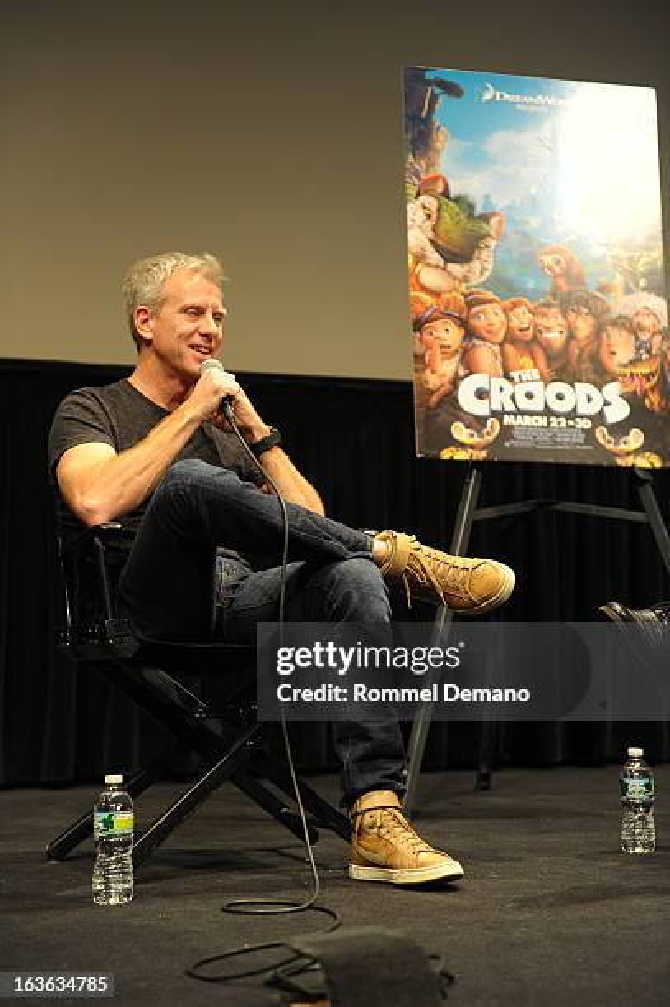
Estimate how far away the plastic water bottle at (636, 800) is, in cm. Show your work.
Opposite edges: (637, 747), (638, 854)
Actual size ≈ 22.5 cm
Size in pixels = √((638 - 637)² + (854 - 747)²) = 107 px
Focal length ≈ 1170 px
Distance from the camera = focal length · actual size / size in pixels = 1170 · 22.5 / 107 = 246.0 cm
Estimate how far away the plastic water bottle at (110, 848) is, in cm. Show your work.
Opposite edges: (113, 774), (112, 907)
Actual size ≈ 22.3 cm
Size in pixels = √((113 - 112)² + (907 - 774)²) = 133 px
Distance from the camera = focal length · actual size / size in pixels = 1170 · 22.3 / 133 = 196.2 cm
